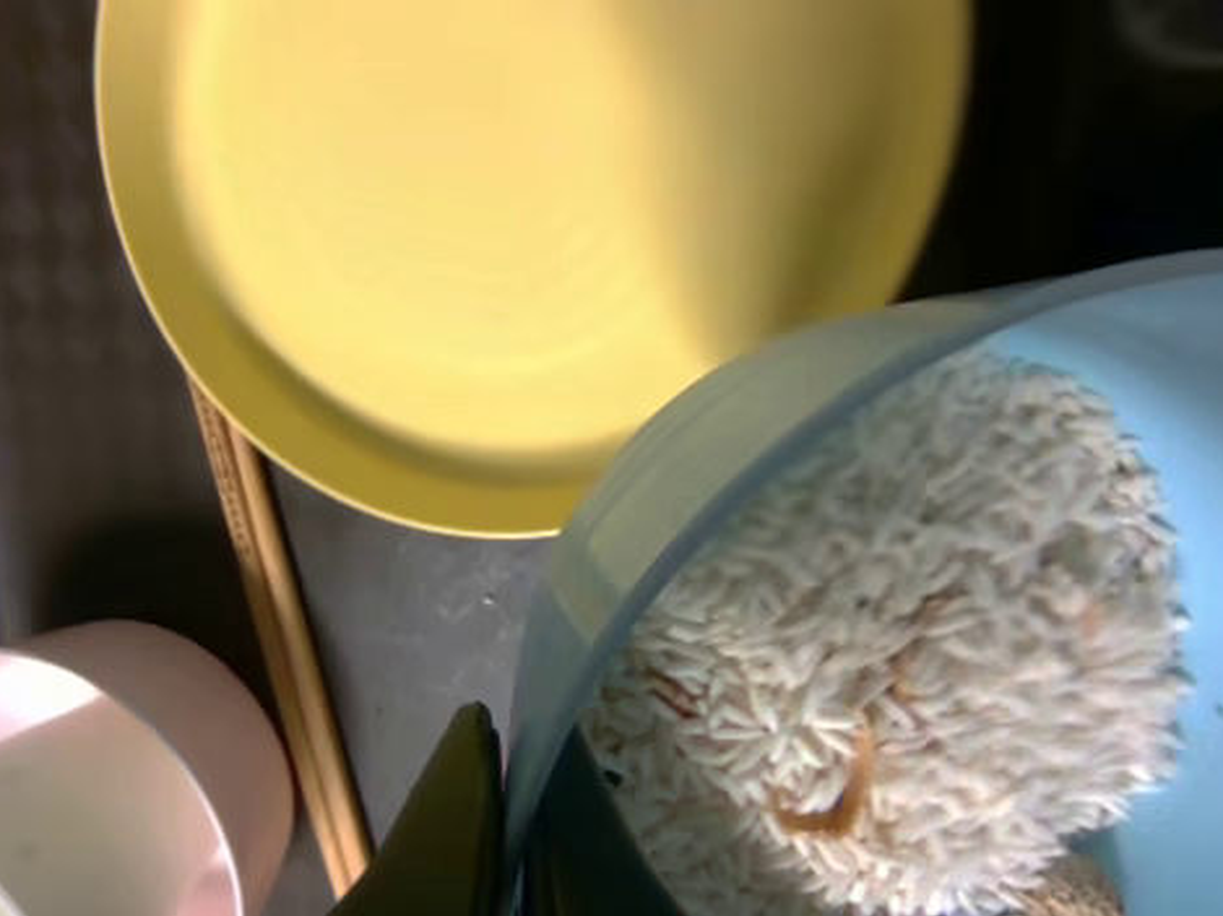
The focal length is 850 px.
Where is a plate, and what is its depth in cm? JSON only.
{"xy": [485, 206], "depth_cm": 19.6}
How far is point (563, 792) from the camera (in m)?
0.071
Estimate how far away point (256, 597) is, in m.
0.242
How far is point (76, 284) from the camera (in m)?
0.238
